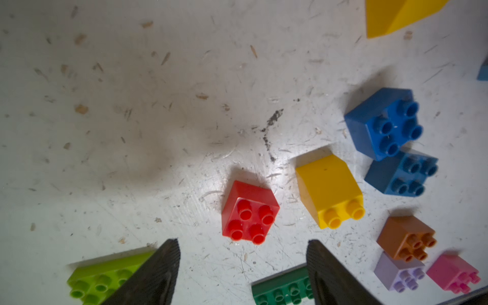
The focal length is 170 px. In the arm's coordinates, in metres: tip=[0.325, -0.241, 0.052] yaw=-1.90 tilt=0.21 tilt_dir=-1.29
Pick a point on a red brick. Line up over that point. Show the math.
Red brick: pixel (249, 211)
Going straight down, the gripper lands at: (238, 224)
Error right in the picture ≈ 0.007 m
Error up in the picture ≈ 0.011 m
Picture right, in the arm's axes = (cos(yaw), sin(yaw)) = (cos(-1.90), sin(-1.90)) = (-0.323, -0.946)
Picture up, in the arm's axes = (-sin(yaw), cos(yaw)) = (0.946, -0.323)
Move = error right · picture right + error up · picture up = 0.007 · (-0.323, -0.946) + 0.011 · (0.946, -0.323) = (0.008, -0.010) m
New position = tip + move = (0.325, -0.241) + (0.008, -0.010) = (0.333, -0.251) m
Length of the move = √(0.008² + (-0.010)²) = 0.013 m
Lined up before moving (within 0.02 m)? 0.013 < 0.02, so yes
